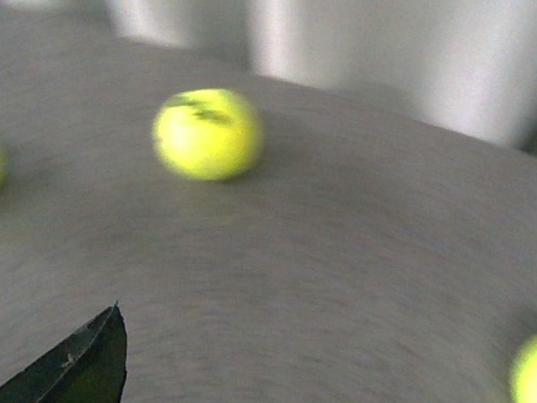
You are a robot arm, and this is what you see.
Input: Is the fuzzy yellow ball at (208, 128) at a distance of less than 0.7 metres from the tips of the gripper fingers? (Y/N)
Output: Y
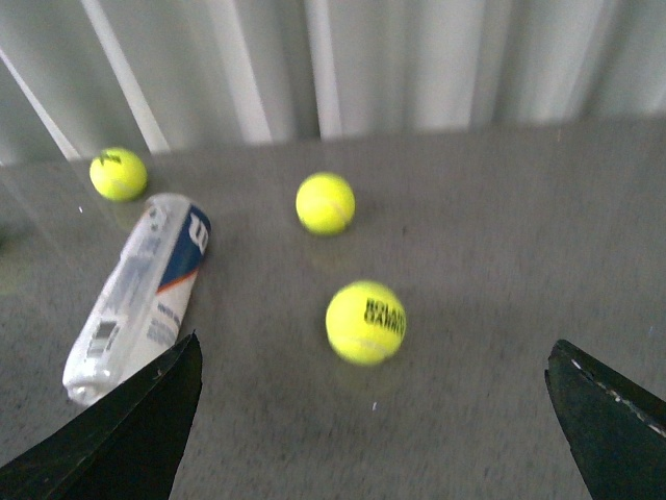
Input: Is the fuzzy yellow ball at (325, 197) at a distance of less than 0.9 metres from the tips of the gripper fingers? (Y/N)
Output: Y
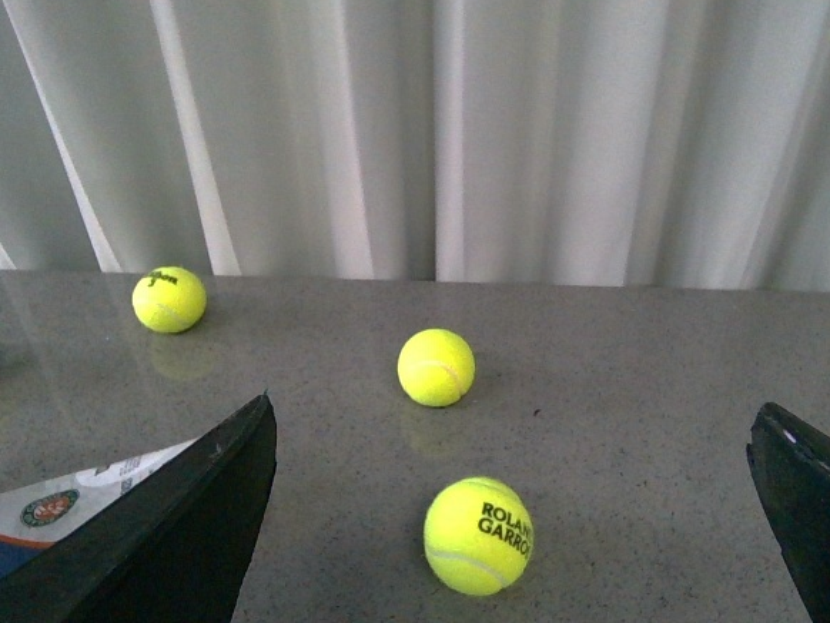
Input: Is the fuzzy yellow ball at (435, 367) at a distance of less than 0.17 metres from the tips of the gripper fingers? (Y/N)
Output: N
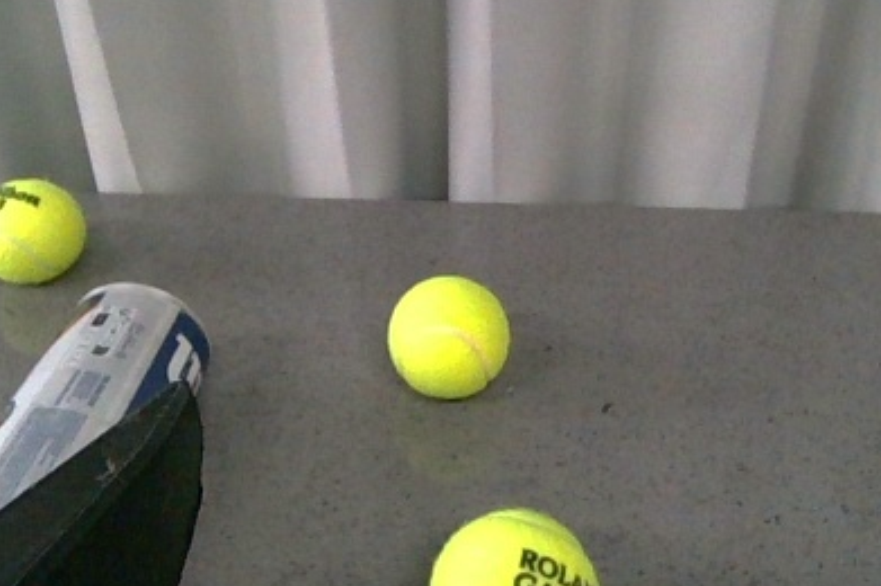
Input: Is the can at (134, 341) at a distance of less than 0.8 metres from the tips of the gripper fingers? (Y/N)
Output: Y
